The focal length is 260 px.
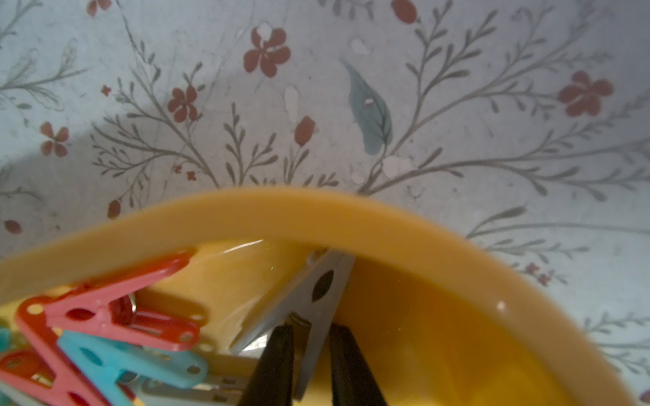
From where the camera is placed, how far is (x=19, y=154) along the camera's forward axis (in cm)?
10.2

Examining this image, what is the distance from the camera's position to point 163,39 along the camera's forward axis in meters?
0.093

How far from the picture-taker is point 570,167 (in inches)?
3.60

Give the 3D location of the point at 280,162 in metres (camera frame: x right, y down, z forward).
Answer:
(-0.017, -0.014, 0.096)

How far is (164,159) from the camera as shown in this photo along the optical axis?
0.099 meters

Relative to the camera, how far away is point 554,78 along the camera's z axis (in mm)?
88

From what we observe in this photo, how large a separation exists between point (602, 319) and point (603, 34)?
0.290ft

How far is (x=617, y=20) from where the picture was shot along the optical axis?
8.5cm

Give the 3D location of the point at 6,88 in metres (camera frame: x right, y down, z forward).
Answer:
(-0.131, -0.044, 0.099)

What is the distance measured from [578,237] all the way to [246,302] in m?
0.119

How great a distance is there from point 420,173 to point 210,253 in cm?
8.3

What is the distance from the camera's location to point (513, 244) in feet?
0.315

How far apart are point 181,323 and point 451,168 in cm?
11.5

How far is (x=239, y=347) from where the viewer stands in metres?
0.104

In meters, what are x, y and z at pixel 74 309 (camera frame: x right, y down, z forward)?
(-0.093, 0.037, 0.094)

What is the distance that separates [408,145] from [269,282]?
0.225 feet

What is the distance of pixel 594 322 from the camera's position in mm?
98
